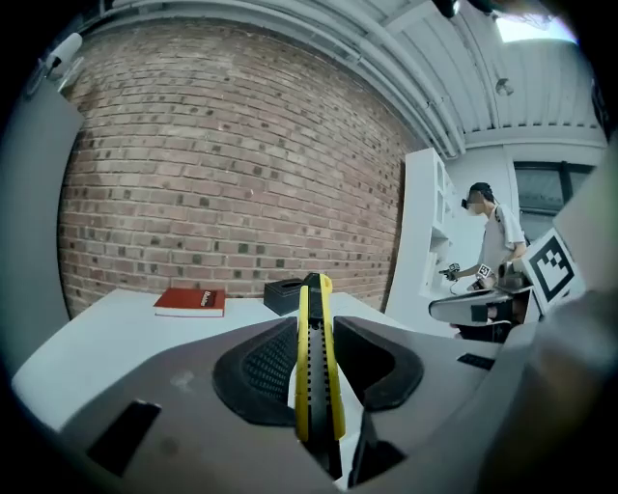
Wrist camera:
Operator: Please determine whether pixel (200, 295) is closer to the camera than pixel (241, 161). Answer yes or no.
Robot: Yes.
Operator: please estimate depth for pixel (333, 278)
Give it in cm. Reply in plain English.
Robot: The estimated depth of pixel (333, 278) from the camera is 84.1 centimetres.
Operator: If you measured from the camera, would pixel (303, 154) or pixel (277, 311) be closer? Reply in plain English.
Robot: Between pixel (303, 154) and pixel (277, 311), the lens is nearest to pixel (277, 311).
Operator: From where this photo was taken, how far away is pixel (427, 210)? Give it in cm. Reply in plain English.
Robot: Pixel (427, 210) is at a depth of 86.4 centimetres.
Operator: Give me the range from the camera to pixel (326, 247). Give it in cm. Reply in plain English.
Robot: Relative to the camera, pixel (326, 247) sits at a depth of 79.3 centimetres.
